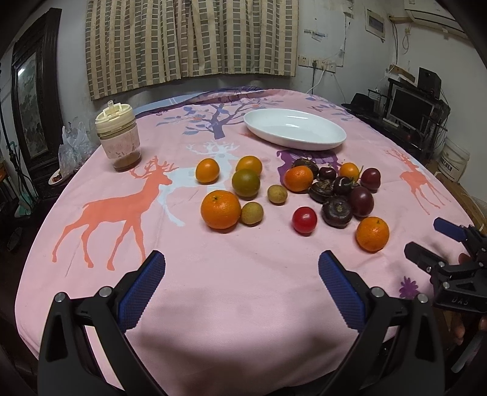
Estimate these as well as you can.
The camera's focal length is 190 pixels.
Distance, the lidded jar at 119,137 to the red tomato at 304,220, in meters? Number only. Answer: 0.324
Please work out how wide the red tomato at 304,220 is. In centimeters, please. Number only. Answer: 3.0
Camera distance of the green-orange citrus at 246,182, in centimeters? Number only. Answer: 24.0
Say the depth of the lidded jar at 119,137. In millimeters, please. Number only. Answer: 268
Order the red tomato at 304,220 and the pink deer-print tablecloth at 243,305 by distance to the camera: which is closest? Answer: pink deer-print tablecloth
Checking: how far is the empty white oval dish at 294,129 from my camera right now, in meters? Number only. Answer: 0.454
